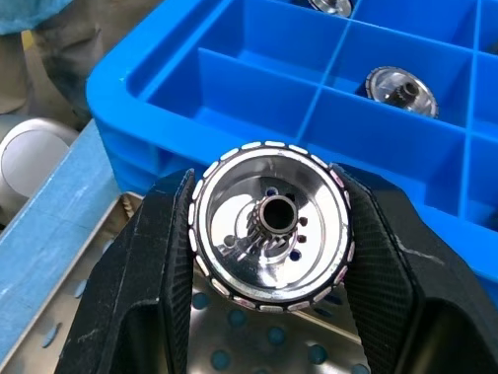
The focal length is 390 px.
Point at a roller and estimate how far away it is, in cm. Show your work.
Pixel: (272, 228)
Edge pixels: (262, 143), (279, 312)
Size in the image = √((279 − 262)² + (312 − 143)²) = 170 px
True size ≈ 3.5 cm
Depth = focal length × true size / size in the image = 390 × 3.5 / 170 = 8.0 cm
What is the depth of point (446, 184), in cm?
14.4
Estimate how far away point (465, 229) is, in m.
0.10
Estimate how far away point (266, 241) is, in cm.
8.1
